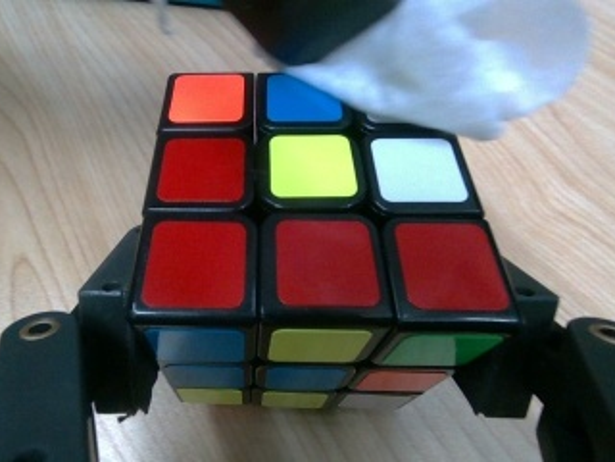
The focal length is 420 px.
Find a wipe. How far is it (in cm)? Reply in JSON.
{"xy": [456, 66], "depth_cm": 6.6}
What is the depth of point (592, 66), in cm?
19.9
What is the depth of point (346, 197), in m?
0.063
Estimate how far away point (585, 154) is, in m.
0.168
